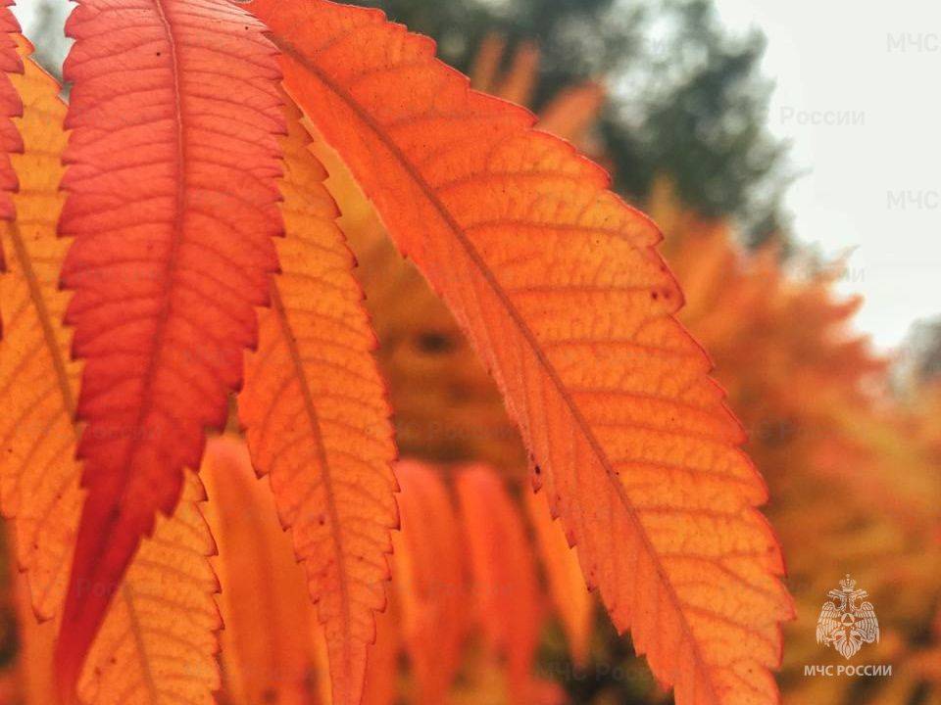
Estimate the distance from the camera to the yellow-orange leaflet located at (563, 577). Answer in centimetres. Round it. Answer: Looks like 44 centimetres.
